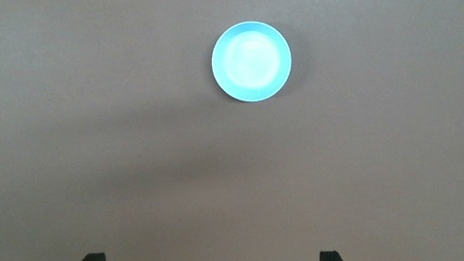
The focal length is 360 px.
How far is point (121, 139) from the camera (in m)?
0.627
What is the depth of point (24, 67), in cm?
60.8
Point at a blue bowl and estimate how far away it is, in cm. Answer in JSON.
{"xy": [250, 53], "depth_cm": 57.9}
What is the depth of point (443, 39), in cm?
56.7
